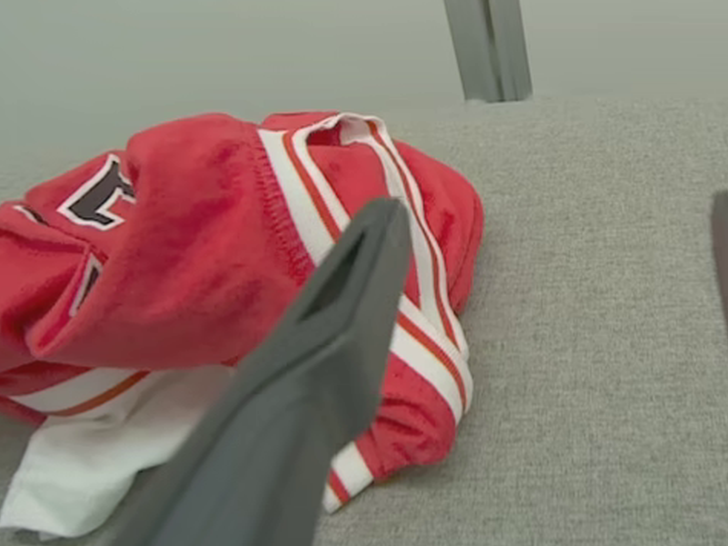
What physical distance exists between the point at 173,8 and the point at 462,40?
1.022 feet

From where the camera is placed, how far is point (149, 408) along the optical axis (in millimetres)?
295

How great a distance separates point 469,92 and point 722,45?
0.267m

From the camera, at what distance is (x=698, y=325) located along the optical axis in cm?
25.8

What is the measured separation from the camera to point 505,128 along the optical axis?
0.431 meters

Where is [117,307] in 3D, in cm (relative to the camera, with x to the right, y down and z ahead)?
(-6.6, 0.8, 22.9)

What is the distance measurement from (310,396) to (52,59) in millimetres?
935

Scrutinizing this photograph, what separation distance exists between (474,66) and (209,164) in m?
0.583

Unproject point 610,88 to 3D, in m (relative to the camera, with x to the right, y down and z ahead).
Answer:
(0.252, -0.188, 0.735)

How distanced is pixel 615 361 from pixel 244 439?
8.08 inches

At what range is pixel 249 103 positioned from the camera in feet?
2.837

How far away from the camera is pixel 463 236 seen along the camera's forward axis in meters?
0.299

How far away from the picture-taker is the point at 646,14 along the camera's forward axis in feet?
2.227

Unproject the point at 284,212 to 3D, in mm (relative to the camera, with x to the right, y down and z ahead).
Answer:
(-23, -19, 241)

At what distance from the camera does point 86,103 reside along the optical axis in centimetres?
94.0

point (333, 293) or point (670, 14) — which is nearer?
point (333, 293)

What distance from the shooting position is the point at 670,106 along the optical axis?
40.6 cm

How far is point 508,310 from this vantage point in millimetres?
292

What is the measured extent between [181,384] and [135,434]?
2.3cm
